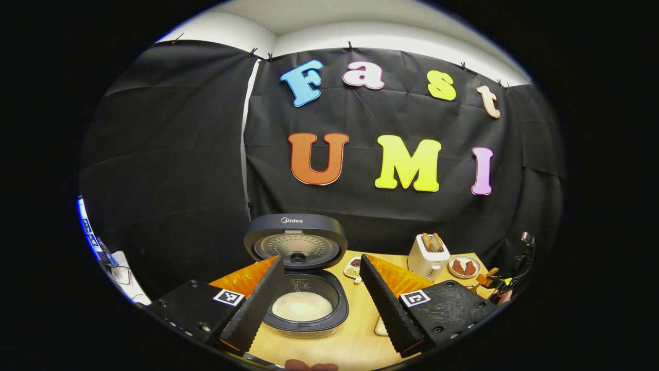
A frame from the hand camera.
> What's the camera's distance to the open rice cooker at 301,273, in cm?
37.3
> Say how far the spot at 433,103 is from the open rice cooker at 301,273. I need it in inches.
40.2
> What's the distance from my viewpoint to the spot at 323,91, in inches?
29.9
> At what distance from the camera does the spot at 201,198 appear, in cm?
63.9
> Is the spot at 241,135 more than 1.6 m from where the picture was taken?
no
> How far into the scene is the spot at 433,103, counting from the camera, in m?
0.628
